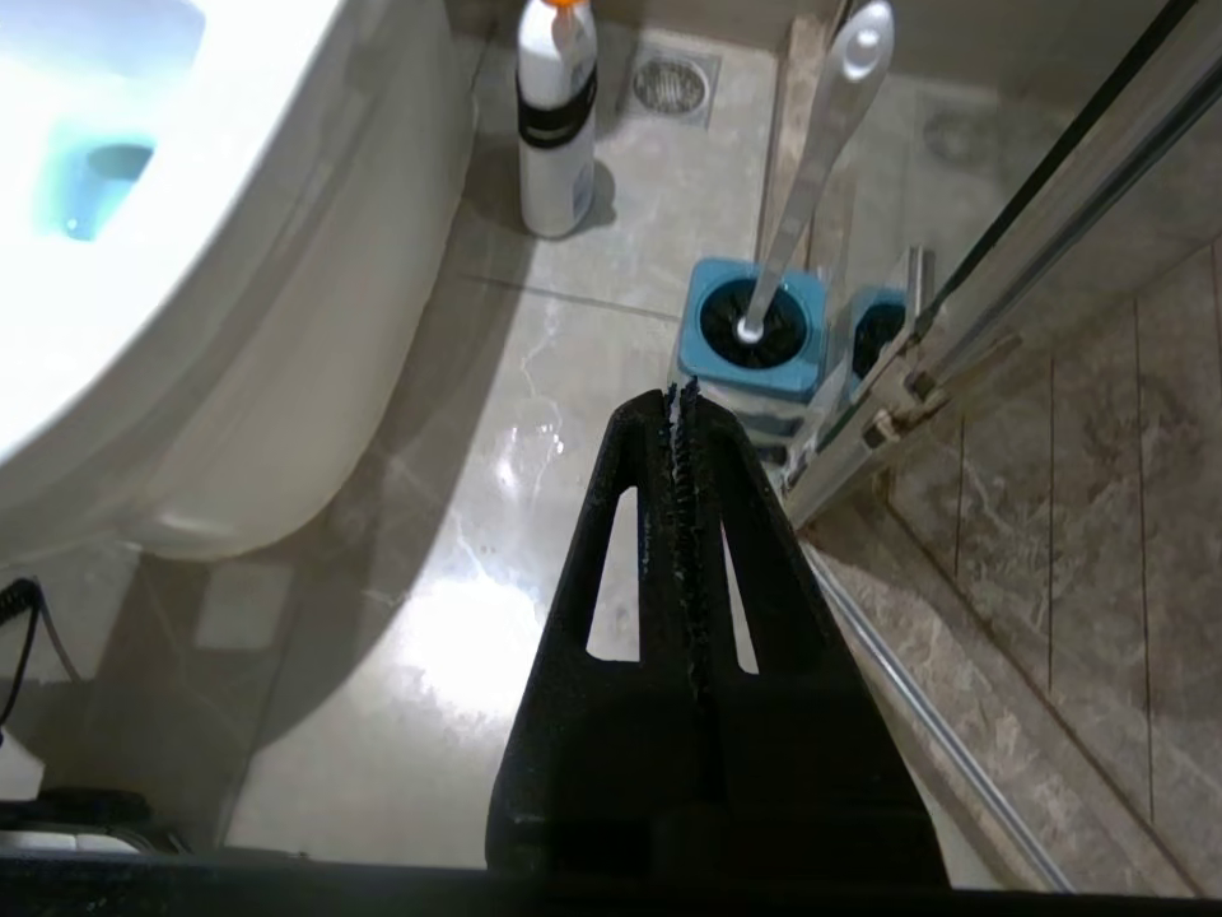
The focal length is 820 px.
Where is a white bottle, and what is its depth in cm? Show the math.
Pixel: (555, 121)
Edge pixels: (516, 119), (595, 119)
Apparent size = 595 - 516 = 79 px
Actual size ≈ 6.8 cm
Distance = focal length · actual size / apparent size = 820 · 6.8 / 79 = 70.6 cm
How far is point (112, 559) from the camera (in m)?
0.70
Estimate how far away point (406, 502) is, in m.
0.72
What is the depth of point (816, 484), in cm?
56.5
